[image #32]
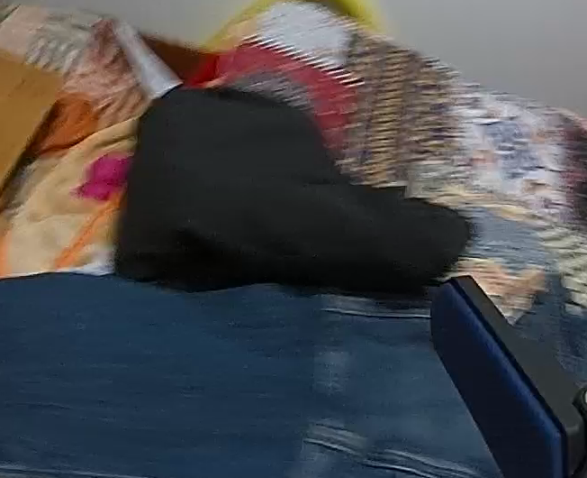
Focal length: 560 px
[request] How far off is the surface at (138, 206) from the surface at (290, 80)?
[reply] about 12.9 inches
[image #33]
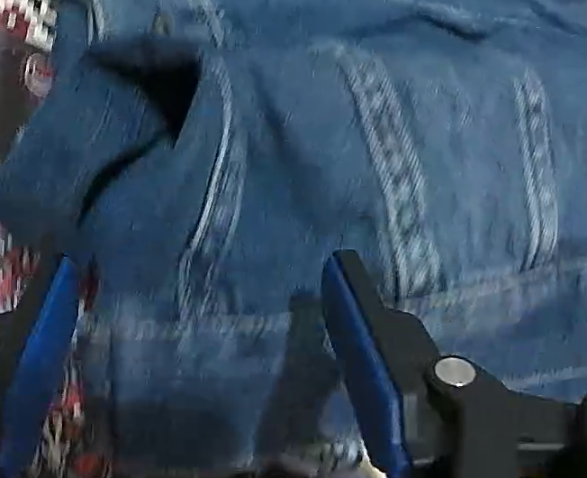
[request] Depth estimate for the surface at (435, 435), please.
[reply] about 3.0 inches
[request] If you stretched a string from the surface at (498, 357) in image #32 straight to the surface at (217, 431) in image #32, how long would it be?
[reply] about 9.1 inches
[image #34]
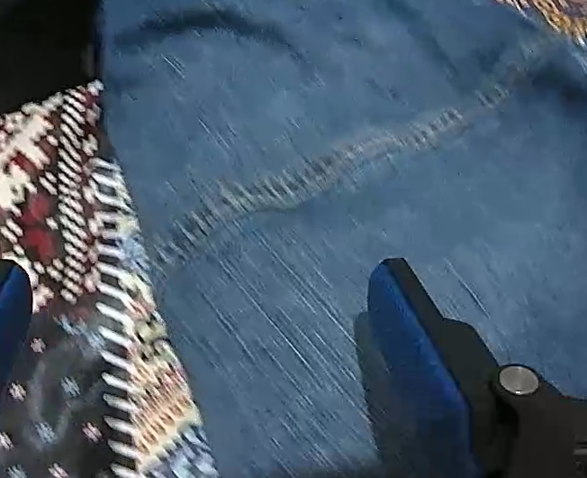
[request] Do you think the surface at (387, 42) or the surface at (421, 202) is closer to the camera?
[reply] the surface at (421, 202)
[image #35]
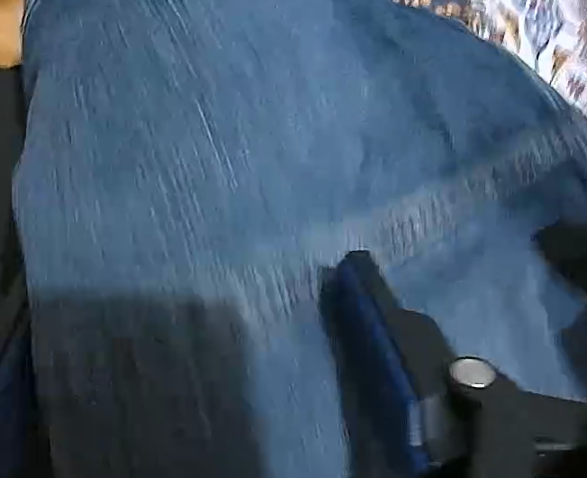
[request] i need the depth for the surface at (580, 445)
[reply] about 2.8 inches
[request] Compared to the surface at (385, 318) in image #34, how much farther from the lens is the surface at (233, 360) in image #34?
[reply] about 1.7 inches
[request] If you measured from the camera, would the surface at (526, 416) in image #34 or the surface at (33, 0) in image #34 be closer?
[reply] the surface at (526, 416) in image #34
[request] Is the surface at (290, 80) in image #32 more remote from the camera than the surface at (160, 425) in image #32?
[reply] yep
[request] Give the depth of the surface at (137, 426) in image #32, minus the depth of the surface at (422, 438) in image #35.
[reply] 8.1 inches
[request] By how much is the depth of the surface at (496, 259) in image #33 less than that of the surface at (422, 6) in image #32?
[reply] 49.1 inches
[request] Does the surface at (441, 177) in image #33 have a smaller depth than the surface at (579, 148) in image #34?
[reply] yep
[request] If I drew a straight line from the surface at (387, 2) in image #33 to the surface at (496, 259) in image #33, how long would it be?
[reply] about 6.3 inches
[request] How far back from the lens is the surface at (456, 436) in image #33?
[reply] about 2.9 inches
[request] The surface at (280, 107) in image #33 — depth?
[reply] about 5.9 inches
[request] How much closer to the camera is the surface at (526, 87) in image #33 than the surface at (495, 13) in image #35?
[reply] 8.2 inches
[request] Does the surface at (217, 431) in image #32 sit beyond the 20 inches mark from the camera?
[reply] nope
